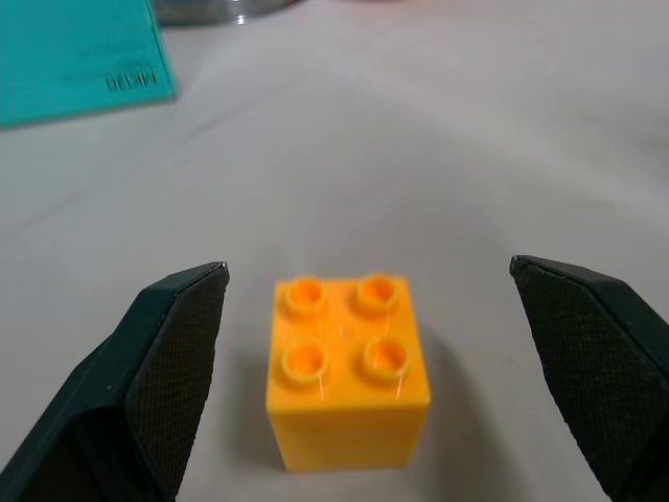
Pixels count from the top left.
the small yellow studded plastic cube physical width ... 0.032 m
est. length of the small yellow studded plastic cube ... 0.046 m
